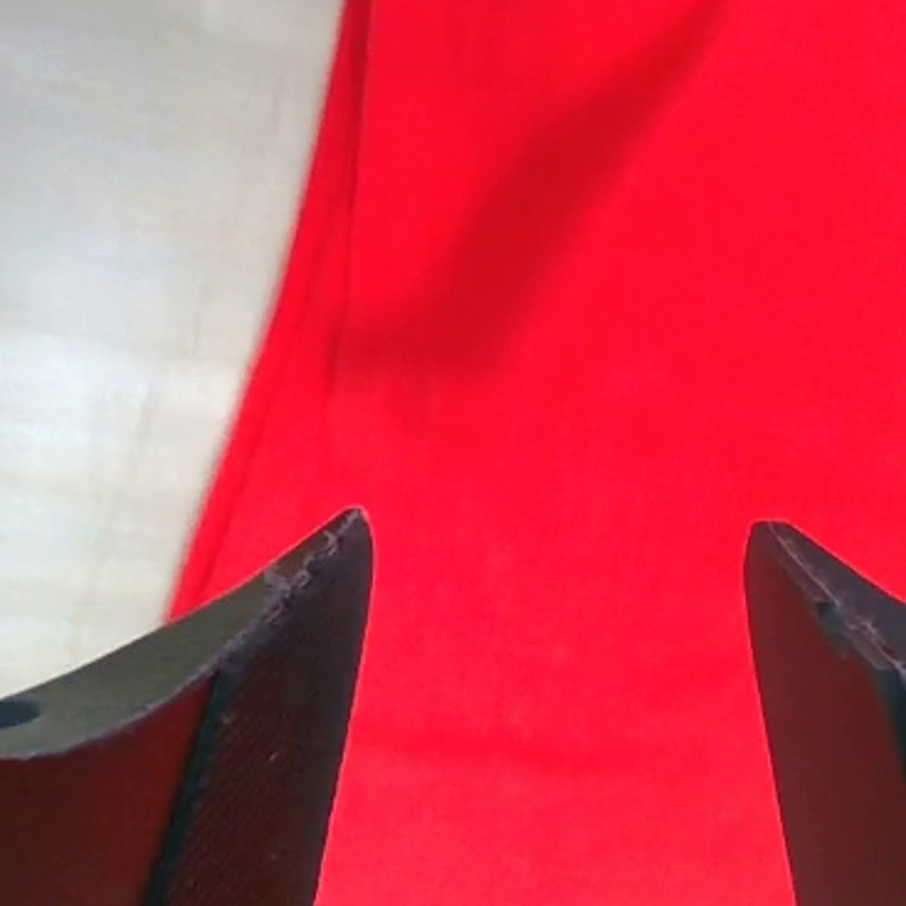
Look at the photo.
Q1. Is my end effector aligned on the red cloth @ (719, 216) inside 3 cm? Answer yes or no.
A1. No

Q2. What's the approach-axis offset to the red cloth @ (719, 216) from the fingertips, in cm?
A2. 10.2

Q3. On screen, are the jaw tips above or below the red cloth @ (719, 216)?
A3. Below

